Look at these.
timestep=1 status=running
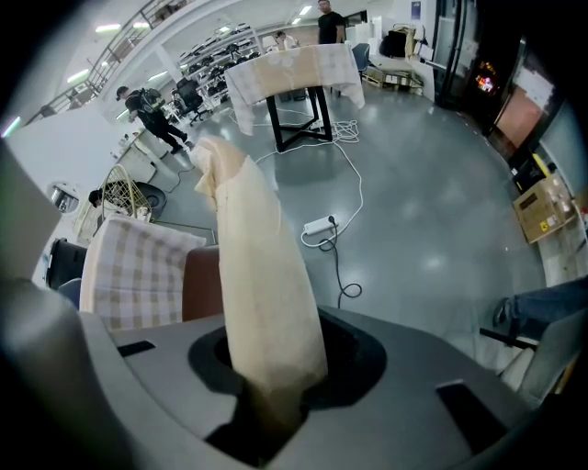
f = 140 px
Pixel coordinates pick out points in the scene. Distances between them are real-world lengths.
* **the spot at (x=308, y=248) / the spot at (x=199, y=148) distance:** 681 millimetres
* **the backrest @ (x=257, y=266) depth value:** 67 millimetres
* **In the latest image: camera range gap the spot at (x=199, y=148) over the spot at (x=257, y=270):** 34 millimetres
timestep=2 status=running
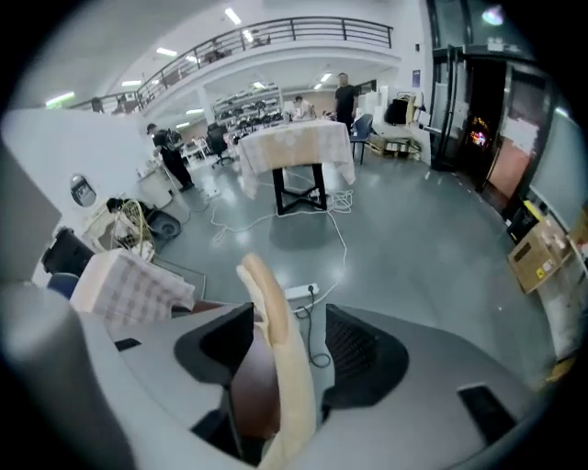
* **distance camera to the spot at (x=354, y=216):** 1193 millimetres
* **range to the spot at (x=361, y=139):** 1755 millimetres
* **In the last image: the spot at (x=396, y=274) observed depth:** 769 millimetres
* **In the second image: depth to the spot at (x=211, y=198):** 1918 millimetres
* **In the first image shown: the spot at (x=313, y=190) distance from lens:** 871 millimetres
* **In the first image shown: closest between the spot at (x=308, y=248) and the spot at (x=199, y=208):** the spot at (x=308, y=248)
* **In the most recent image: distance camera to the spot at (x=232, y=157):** 3536 millimetres
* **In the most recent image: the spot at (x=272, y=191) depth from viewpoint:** 1715 millimetres
